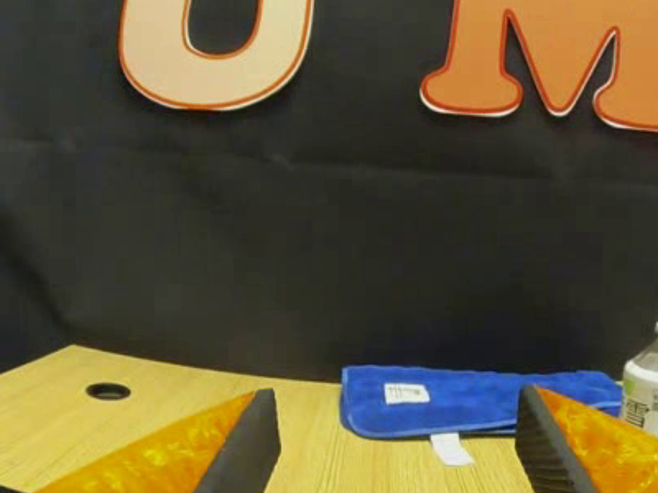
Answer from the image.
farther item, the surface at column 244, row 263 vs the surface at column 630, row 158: surface at column 244, row 263
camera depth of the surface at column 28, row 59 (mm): 648
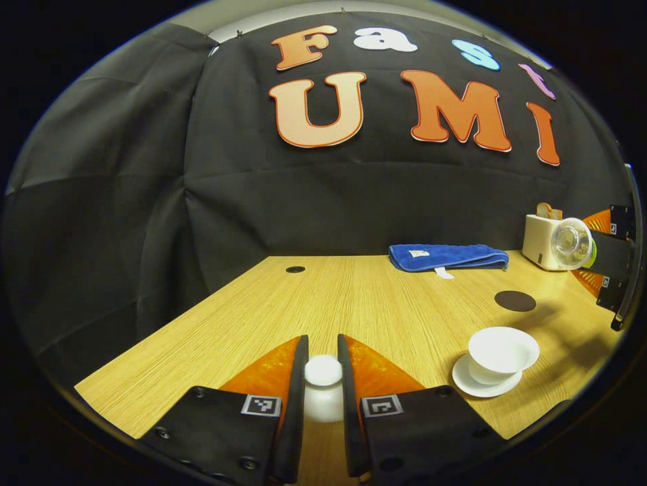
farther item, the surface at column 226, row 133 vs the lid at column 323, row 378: surface at column 226, row 133
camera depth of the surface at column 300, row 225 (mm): 742
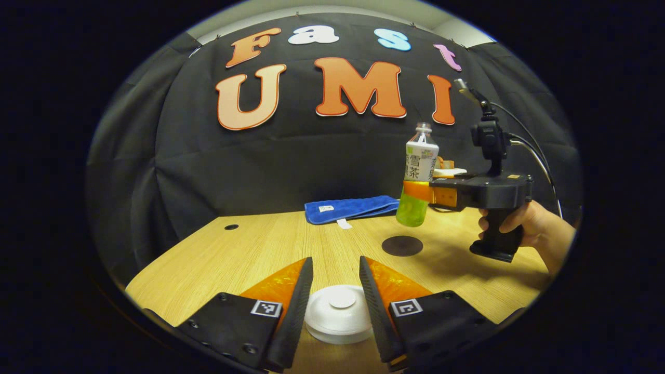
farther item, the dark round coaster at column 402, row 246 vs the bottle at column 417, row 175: dark round coaster
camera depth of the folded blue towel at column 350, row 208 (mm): 605
